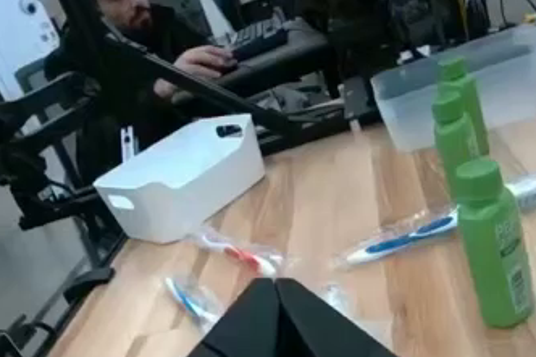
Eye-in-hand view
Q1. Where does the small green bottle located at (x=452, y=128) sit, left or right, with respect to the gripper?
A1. right

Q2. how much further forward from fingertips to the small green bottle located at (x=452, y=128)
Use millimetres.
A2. ~276 millimetres

